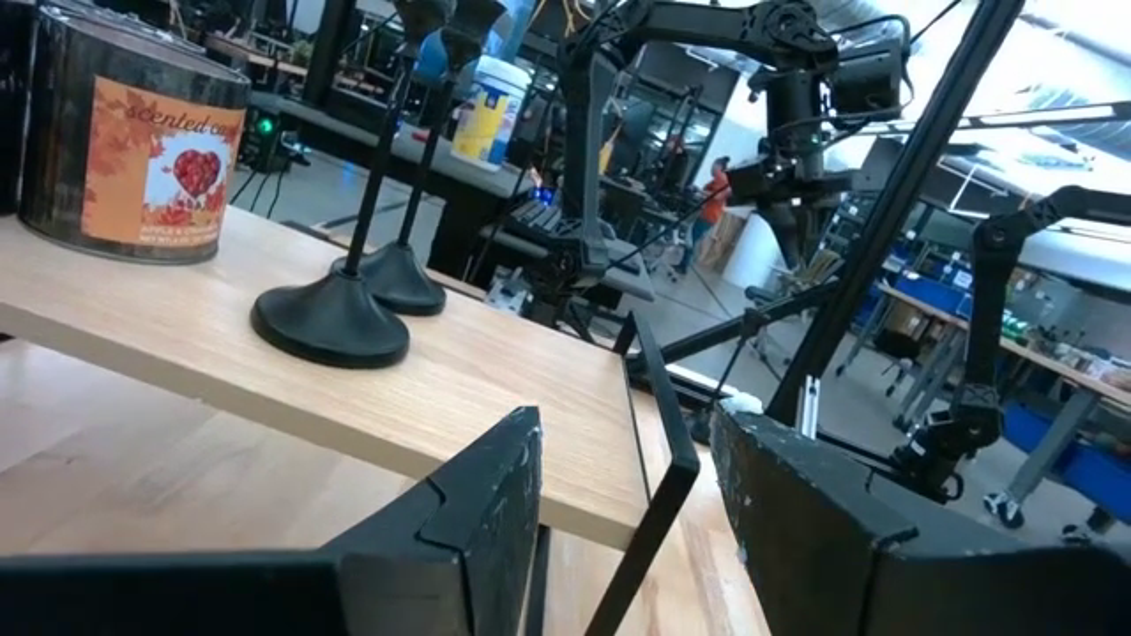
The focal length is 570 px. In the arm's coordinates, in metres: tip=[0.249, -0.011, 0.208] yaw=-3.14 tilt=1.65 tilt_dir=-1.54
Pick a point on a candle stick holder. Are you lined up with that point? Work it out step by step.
Candle stick holder: pixel (320, 320)
Spot straight below the gripper: below the image
Offset right in the image: about -0.104 m
Offset up in the image: about 0.137 m
Image right, in the arm's axes = (cos(yaw), sin(yaw)) = (cos(-3.14), sin(-3.14)) = (-1.000, -0.002)
Image up, in the arm's axes = (-sin(yaw), cos(yaw)) = (0.002, -1.000)
Move = offset right * image right + offset up * image up = -0.104 * (-1.000, -0.002) + 0.137 * (0.002, -1.000) = (0.104, -0.137) m
Goal = tip + move = (0.249, -0.011) + (0.104, -0.137) = (0.353, -0.148) m
Distance to move = sqrt(0.104^2 + (-0.137)^2) = 0.172 m
Lined up (within 0.02 m)? 0.172 >= 0.02, so no
